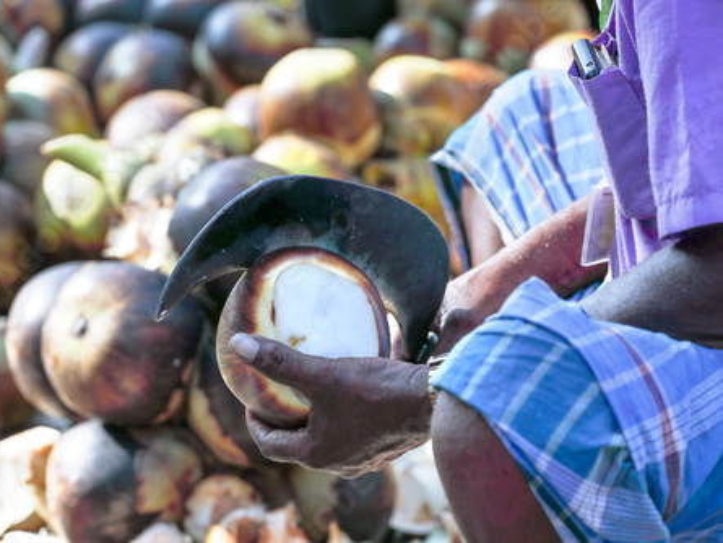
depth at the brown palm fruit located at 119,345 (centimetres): 110
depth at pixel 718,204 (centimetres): 67
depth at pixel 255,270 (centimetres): 82
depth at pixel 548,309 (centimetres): 69
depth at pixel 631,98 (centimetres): 76
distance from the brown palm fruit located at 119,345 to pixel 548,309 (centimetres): 49
